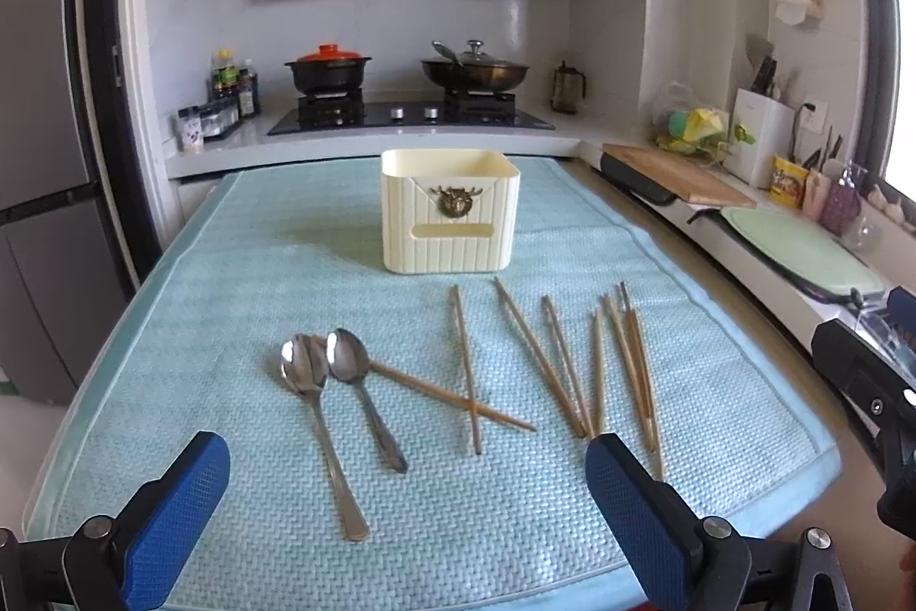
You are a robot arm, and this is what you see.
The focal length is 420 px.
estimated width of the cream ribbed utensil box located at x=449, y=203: 0.16 m
